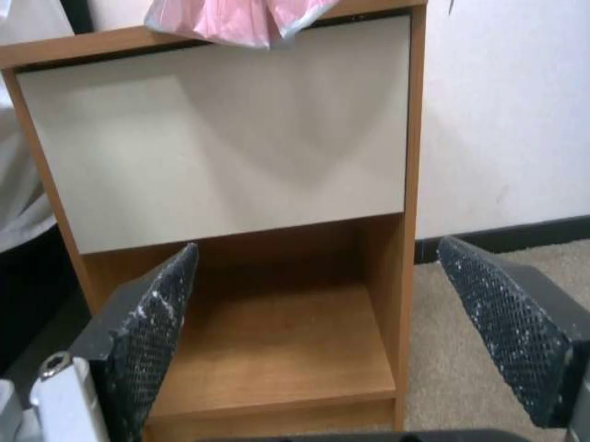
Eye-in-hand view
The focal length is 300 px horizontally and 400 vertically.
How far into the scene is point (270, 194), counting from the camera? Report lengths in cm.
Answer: The depth is 32.2 centimetres.
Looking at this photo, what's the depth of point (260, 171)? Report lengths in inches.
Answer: The depth is 12.3 inches.
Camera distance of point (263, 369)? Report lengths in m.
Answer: It's about 0.497 metres away.
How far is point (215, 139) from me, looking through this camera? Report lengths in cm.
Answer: I'd say 30.1 centimetres.
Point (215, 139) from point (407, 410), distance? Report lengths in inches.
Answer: Best guess: 16.7 inches.
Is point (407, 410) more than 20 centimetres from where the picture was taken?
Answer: yes
